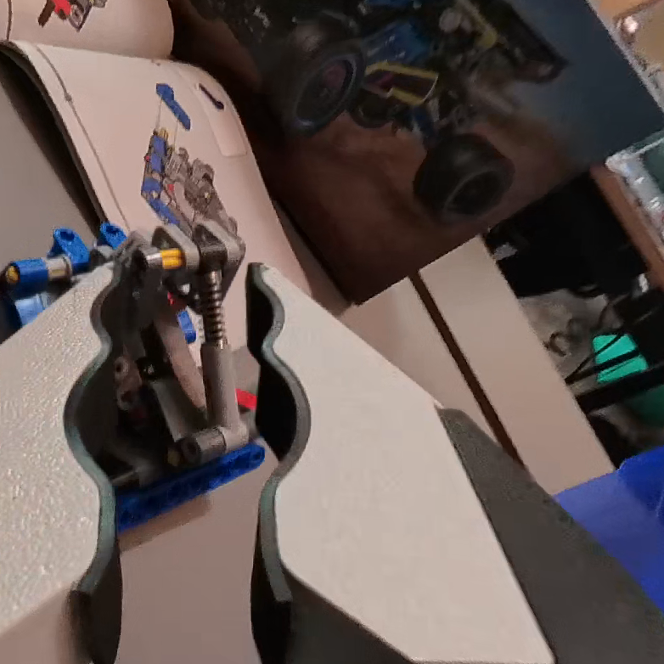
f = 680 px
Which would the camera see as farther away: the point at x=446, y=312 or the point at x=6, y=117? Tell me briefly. The farther one is the point at x=446, y=312.
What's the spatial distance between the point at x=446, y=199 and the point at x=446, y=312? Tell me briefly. Approximately 5.7 inches.
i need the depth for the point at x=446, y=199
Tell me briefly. The point at x=446, y=199 sits about 12.0 inches away.
